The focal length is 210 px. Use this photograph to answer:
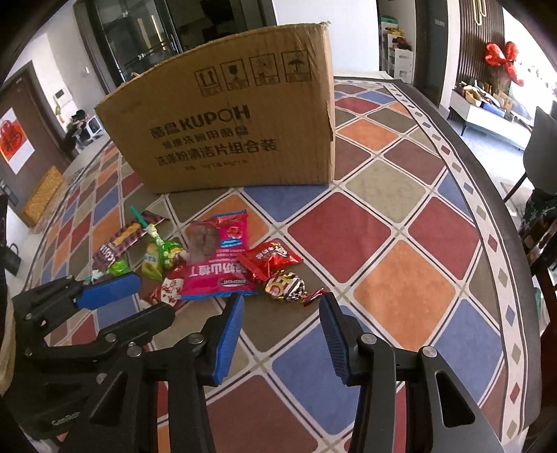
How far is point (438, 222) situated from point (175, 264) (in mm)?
235

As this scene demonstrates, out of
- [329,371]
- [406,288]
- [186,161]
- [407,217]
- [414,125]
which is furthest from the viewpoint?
[414,125]

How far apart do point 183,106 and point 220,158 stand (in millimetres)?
63

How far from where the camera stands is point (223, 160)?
0.185 metres

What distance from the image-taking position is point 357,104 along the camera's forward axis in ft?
0.994

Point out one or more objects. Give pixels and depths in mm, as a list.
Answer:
- patterned tablecloth [400, 300]: 132 mm
- foil-wrapped candy [285, 286]: 136 mm

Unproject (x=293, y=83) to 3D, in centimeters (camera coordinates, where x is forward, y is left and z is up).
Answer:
(11.5, -0.8, 10.3)

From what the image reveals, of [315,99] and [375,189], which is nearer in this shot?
[315,99]

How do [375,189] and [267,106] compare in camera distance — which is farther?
[375,189]

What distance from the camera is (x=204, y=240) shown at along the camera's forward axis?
0.531ft

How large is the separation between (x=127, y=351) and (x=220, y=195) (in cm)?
18.4

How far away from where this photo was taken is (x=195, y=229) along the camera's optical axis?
170mm

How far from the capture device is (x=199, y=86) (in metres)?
0.119

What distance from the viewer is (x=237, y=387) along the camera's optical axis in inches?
4.65

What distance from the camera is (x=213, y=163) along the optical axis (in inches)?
7.45

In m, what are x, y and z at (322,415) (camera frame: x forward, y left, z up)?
(0.098, -0.025, -0.109)

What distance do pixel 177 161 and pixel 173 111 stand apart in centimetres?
6.1

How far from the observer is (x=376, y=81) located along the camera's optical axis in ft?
1.279
